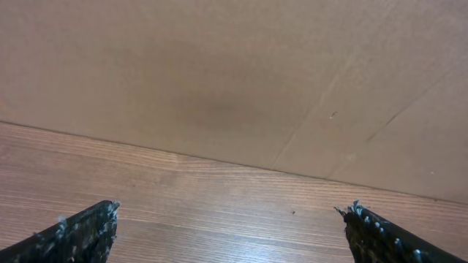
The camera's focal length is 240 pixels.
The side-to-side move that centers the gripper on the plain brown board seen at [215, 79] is 3.2cm left.
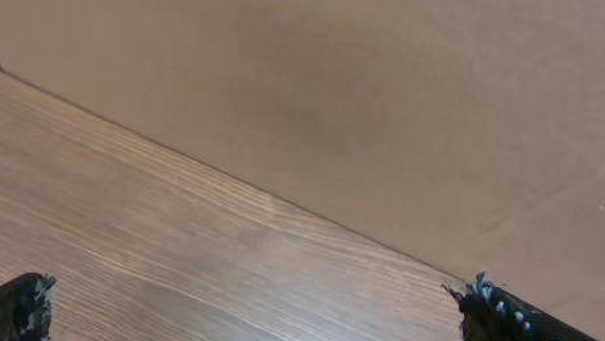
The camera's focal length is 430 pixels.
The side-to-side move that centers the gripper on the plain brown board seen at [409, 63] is 12.0cm right.
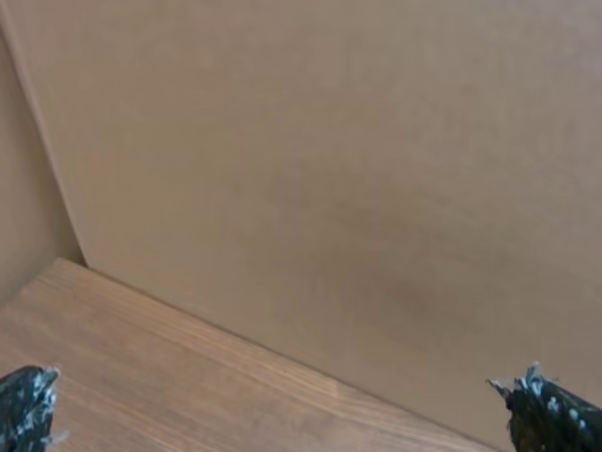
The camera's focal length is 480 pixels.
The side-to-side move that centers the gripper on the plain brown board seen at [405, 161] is 9.5cm right.
